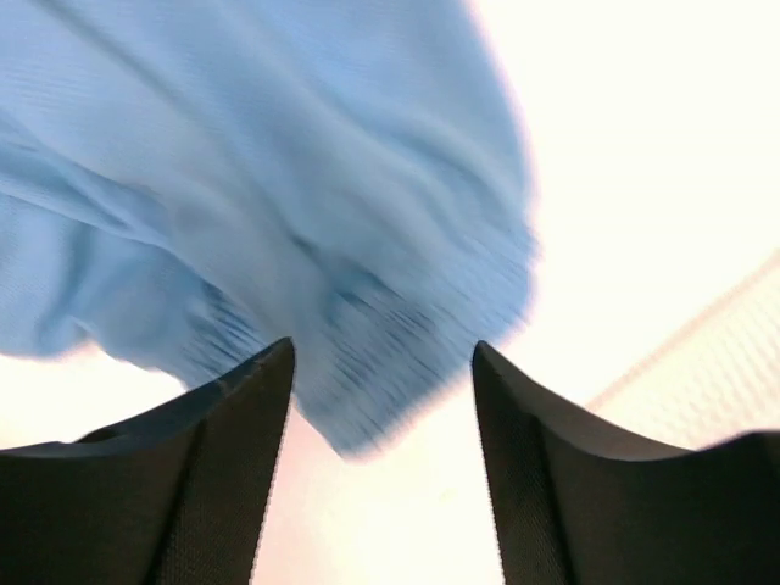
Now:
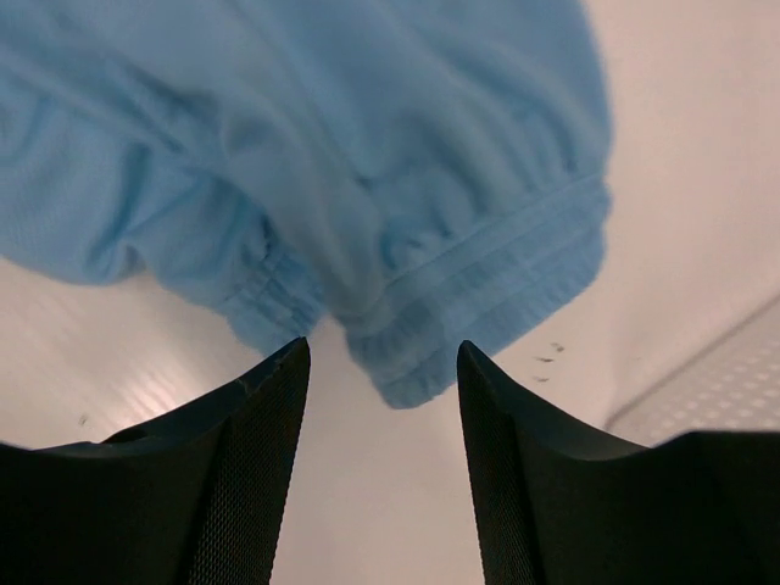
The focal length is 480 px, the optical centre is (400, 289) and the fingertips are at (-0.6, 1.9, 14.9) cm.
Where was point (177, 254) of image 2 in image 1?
[123, 323]
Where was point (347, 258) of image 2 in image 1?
[293, 316]
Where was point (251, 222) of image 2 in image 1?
[196, 291]
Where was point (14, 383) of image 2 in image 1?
out of view
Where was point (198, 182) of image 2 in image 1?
[141, 259]
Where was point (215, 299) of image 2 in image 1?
[162, 360]
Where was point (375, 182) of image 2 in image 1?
[314, 243]
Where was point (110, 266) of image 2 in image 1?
[57, 340]
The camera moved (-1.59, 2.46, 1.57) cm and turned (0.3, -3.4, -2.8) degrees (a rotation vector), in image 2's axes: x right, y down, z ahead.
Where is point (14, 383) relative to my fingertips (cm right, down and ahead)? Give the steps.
Same point in image 1: out of view, so can't triangulate
Depth ≈ 18.6 cm
Right of the camera ≈ -15.2 cm
Down from the camera ≈ 3.7 cm
From the fingertips = (right, down, depth) − fingertips = (-15.2, 3.7, 18.6) − (-0.6, 1.9, 14.9) = (-14.6, 1.8, 3.7) cm
Between the fingers? no
